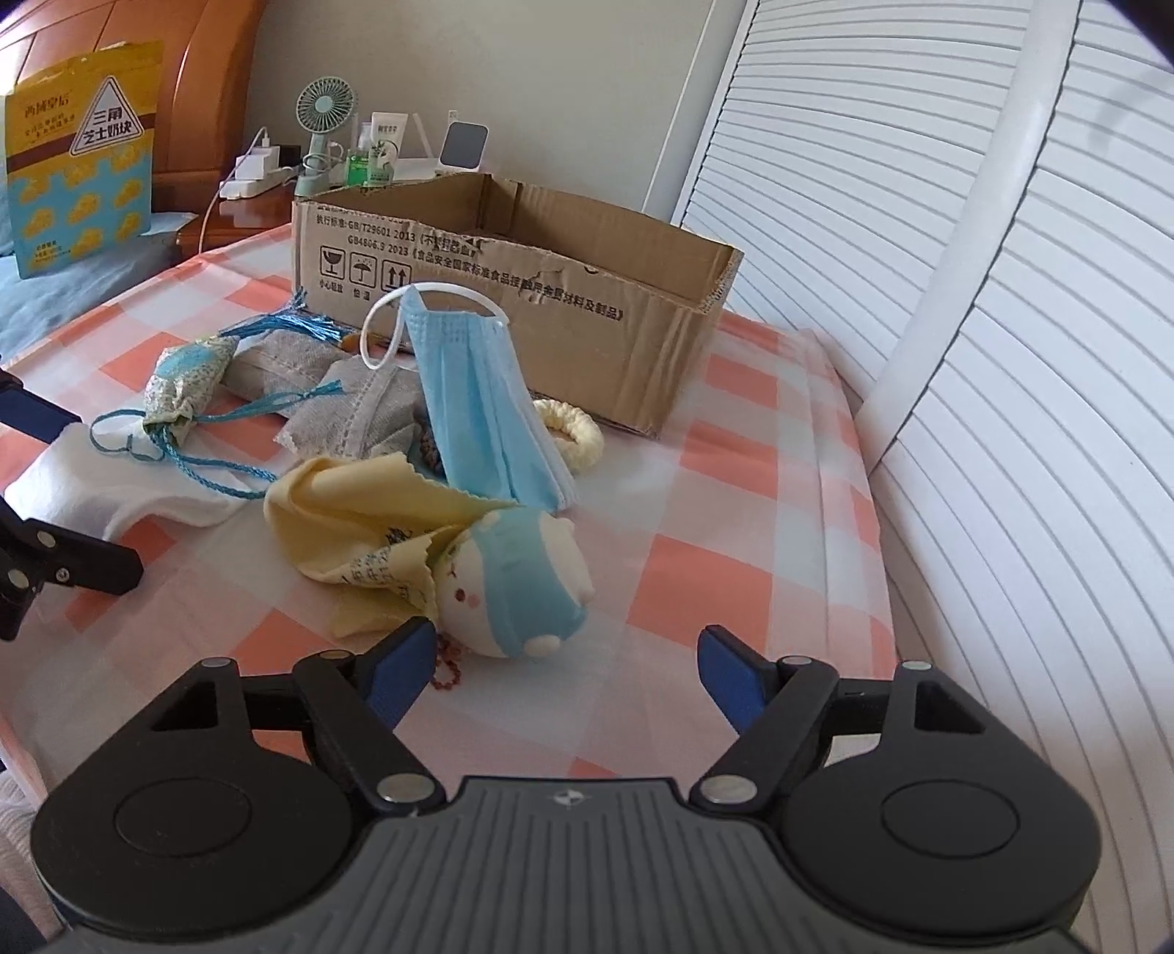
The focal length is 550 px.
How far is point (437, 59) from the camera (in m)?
0.75
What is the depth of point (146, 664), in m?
0.13
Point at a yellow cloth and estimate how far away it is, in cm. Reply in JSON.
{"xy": [353, 522], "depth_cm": 16.8}
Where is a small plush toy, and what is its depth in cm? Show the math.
Pixel: (514, 588)
Edge pixels: (435, 582), (591, 582)
Size in pixels = 591 - 435 = 156 px
Actual size ≈ 4.6 cm
Distance = focal length · actual size / size in pixels = 550 · 4.6 / 156 = 16.2 cm
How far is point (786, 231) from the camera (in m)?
0.60
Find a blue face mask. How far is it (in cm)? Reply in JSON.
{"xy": [485, 412], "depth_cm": 18.9}
